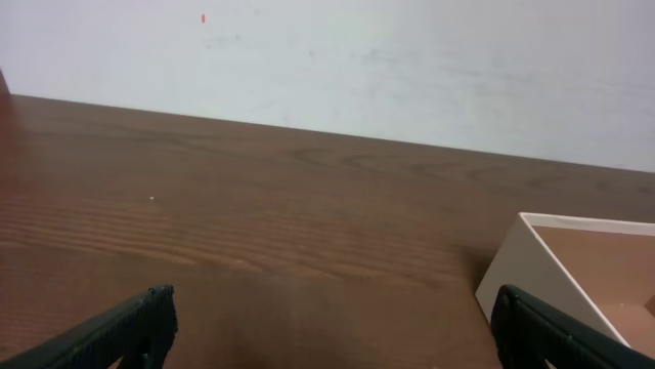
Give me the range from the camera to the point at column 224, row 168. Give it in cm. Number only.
46.5
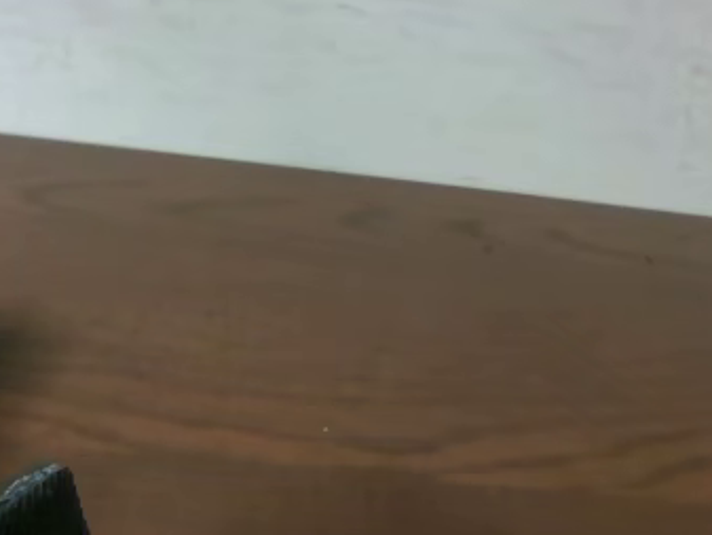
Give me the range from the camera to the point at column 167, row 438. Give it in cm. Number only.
32.4
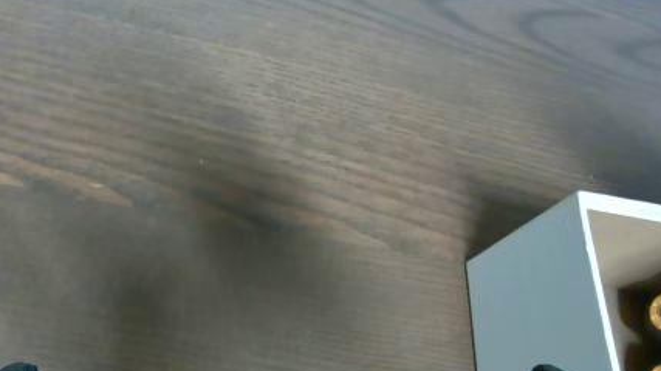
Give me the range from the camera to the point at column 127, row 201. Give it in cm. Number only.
28.7
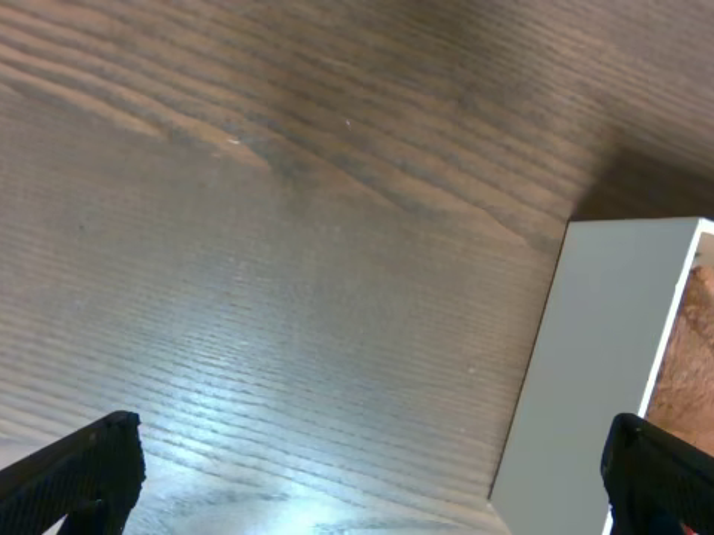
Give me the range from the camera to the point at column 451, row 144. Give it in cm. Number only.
28.7
